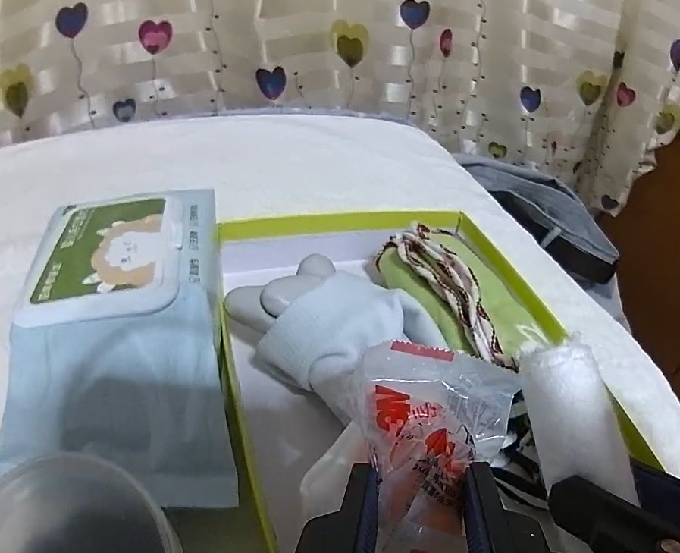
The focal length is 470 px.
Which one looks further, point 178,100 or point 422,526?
point 178,100

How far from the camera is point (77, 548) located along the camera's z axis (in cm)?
10.2

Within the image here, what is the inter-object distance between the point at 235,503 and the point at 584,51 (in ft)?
2.892

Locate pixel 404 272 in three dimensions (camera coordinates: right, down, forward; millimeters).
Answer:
(31, -2, 228)

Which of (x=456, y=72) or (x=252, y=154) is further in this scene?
(x=456, y=72)

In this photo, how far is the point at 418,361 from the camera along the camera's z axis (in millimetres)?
131

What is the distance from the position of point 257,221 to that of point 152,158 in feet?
0.634

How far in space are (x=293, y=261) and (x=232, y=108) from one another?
47.2cm

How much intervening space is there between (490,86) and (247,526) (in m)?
0.799

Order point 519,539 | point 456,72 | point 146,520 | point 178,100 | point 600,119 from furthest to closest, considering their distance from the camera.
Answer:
point 600,119 → point 456,72 → point 178,100 → point 146,520 → point 519,539

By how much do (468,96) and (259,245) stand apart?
0.653 metres

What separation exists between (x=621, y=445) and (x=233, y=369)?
14.5 centimetres

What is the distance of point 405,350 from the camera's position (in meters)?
0.133

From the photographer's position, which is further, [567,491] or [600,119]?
[600,119]

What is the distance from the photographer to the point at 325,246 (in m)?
0.266

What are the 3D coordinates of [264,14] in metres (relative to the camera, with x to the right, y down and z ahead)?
(-0.108, -0.341, 0.536)

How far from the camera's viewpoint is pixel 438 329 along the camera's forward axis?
19.8 cm

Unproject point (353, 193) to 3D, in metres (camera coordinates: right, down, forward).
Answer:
(0.009, -0.063, 0.355)

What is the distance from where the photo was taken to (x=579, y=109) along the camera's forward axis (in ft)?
2.557

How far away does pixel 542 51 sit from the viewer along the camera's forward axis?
27.17 inches

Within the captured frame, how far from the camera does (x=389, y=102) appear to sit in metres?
0.696

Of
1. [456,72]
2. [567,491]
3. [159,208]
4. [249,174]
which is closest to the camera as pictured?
[567,491]

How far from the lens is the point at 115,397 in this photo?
13.0 cm
